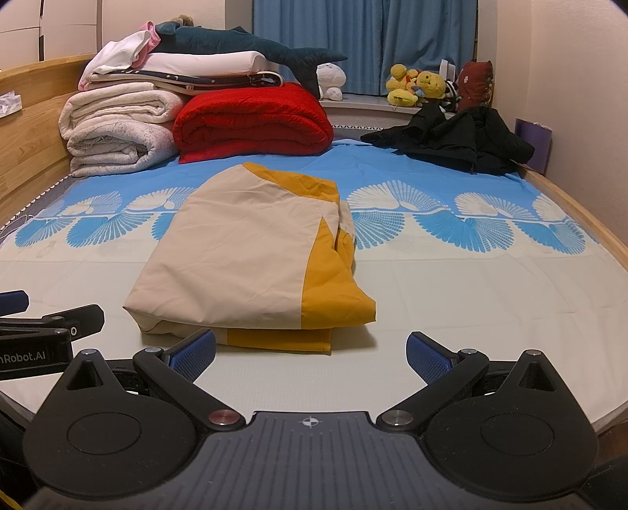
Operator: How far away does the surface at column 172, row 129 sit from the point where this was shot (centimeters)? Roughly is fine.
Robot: approximately 101 cm
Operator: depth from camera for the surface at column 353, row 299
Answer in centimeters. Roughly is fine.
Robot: approximately 33 cm
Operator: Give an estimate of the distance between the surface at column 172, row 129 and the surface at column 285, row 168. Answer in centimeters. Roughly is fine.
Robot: approximately 54 cm
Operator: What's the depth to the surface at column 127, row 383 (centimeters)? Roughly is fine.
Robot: approximately 7 cm
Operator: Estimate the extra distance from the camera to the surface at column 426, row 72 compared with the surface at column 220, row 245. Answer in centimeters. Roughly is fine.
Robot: approximately 95 cm
